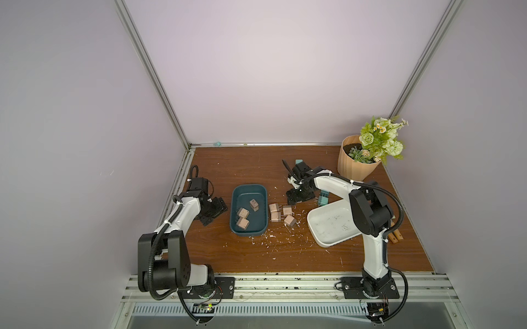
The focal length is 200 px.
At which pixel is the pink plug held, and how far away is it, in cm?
(243, 212), 91.6 cm
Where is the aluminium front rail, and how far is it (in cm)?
(424, 288), 75.7 cm
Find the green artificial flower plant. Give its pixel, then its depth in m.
(378, 139), 0.871 m
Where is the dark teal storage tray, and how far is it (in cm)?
(242, 195), 99.5 cm
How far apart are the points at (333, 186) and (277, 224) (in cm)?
37.7
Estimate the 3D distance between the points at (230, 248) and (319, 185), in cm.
47.0
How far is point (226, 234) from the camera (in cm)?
88.4
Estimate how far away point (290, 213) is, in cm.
91.7
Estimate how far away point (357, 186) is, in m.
0.576
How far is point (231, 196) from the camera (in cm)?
93.1
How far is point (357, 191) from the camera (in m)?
0.549
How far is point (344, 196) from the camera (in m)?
0.606
